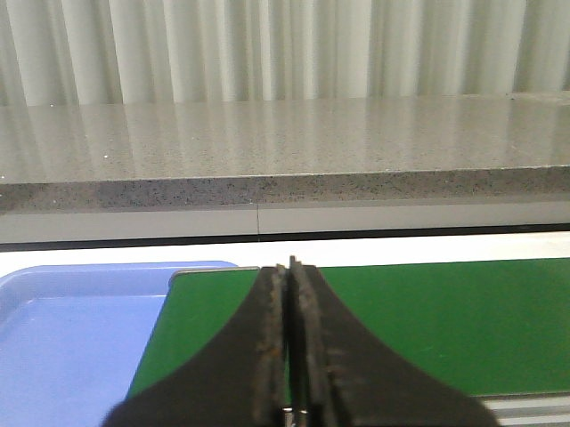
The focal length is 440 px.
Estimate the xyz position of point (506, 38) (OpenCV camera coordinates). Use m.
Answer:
(0.498, -0.351, 0.995)

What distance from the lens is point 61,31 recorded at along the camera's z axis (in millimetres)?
1034

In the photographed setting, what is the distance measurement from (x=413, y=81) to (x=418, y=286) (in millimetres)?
788

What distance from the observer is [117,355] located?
1.293ft

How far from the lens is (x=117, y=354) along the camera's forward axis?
15.56 inches

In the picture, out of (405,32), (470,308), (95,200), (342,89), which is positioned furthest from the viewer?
(342,89)

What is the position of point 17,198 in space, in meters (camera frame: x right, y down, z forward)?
(-0.342, 0.006, 0.561)

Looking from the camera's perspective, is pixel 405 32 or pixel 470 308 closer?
pixel 470 308

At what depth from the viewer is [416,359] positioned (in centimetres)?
28.5

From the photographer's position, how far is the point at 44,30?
1.021 metres

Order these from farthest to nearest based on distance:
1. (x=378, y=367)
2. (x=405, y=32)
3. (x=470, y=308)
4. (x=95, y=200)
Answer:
(x=405, y=32) > (x=95, y=200) > (x=470, y=308) > (x=378, y=367)

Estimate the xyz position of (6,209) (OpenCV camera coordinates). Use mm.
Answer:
(-360, 20, 568)

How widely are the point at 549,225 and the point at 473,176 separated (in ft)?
0.442

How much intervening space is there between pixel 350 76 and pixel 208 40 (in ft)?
1.133

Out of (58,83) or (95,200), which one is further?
(58,83)

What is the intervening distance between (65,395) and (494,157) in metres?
0.559

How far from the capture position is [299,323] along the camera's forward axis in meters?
0.092

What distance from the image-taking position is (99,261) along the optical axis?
1.820 ft

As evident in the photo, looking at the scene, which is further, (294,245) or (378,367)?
(294,245)

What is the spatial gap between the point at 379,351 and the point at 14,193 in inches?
23.82

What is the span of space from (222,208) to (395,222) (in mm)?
232

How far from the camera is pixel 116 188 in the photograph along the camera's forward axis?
1.827ft

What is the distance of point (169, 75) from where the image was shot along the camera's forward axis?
1.071m
